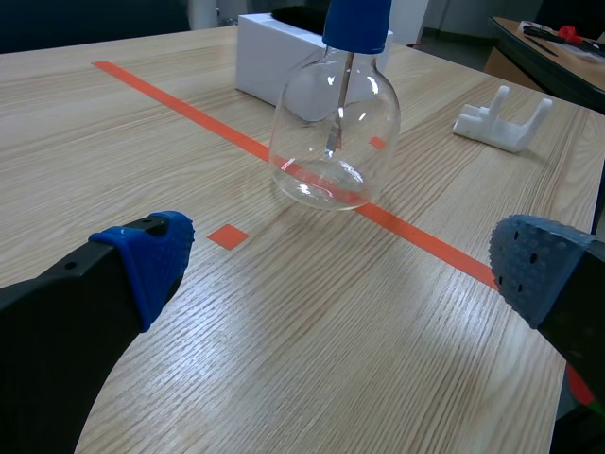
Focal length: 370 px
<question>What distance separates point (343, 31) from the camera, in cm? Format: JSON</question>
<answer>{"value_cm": 21.8}</answer>
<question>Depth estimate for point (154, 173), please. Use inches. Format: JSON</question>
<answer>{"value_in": 11.0}</answer>
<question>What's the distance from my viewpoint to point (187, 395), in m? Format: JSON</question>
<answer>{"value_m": 0.162}</answer>
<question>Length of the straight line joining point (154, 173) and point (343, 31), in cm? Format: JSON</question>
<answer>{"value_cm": 16.7}</answer>
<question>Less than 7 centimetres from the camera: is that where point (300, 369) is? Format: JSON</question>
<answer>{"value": false}</answer>
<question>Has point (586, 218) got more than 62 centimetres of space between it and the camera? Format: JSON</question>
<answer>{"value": false}</answer>
